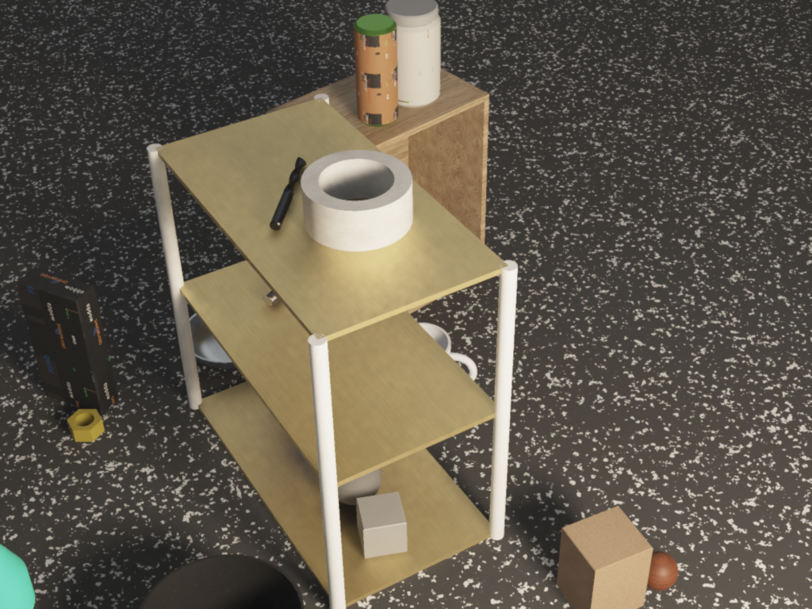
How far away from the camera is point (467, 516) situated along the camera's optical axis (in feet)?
4.884

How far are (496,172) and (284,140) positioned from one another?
71.8 cm

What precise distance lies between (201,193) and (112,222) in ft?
2.254

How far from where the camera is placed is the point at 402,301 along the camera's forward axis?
1.189 m

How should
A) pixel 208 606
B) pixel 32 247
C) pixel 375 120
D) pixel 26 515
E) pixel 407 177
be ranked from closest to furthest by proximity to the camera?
pixel 407 177
pixel 208 606
pixel 26 515
pixel 375 120
pixel 32 247

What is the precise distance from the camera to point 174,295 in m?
1.529

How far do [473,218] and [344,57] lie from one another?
70.6 centimetres

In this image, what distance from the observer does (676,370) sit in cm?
169.2

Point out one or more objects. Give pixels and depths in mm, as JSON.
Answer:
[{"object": "block", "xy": [381, 524], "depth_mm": 1416}, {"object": "box", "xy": [603, 562], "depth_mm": 1317}]

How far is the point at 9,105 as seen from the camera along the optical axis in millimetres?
2267

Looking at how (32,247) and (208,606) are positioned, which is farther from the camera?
(32,247)

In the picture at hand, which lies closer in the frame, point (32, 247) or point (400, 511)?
point (400, 511)

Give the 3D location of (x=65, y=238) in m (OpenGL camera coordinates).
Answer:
(-0.523, 0.102, -1.948)

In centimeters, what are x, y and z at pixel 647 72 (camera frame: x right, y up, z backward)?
(44.3, 42.6, -233.0)

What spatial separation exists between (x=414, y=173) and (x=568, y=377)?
405 millimetres

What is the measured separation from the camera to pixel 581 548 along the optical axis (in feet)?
4.370

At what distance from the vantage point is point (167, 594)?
1324 mm

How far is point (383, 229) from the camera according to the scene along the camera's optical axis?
1.244 metres
